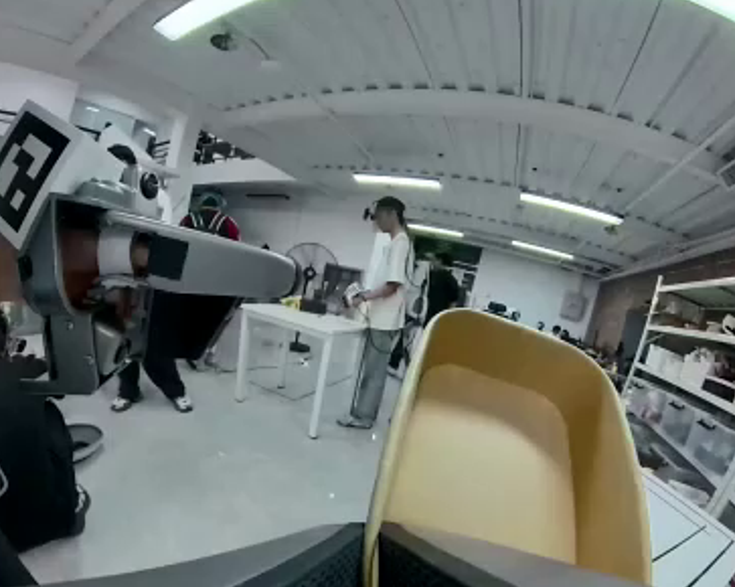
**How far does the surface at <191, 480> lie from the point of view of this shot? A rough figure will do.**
Close to 124 cm.

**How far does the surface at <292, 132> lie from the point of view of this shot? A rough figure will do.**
Close to 402 cm.

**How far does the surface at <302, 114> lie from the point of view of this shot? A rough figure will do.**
Close to 328 cm.

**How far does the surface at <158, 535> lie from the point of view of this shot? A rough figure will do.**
Close to 86 cm.

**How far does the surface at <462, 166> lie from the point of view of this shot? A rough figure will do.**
Close to 407 cm.

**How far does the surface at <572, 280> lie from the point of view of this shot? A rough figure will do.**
Close to 508 cm.

